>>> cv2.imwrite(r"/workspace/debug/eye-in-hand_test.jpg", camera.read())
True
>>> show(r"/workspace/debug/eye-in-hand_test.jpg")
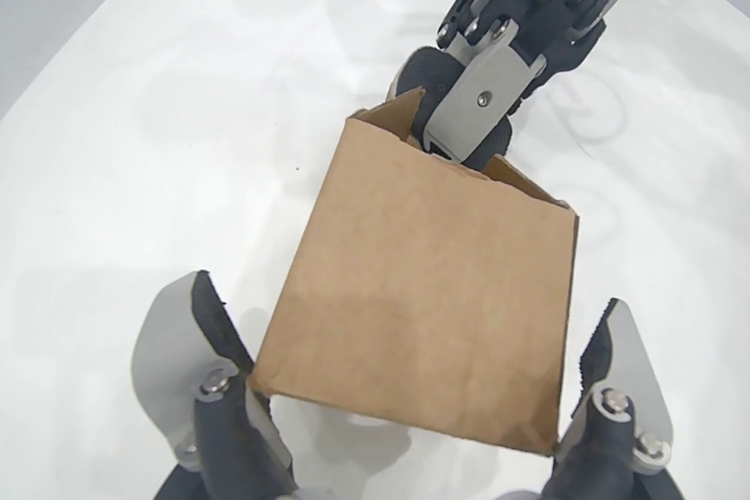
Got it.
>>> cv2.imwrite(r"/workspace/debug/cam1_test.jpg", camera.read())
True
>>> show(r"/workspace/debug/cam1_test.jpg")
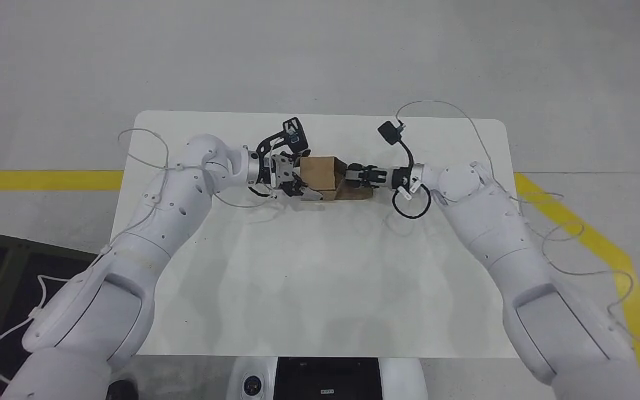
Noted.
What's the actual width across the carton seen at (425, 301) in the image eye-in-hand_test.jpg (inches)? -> 3.2 inches
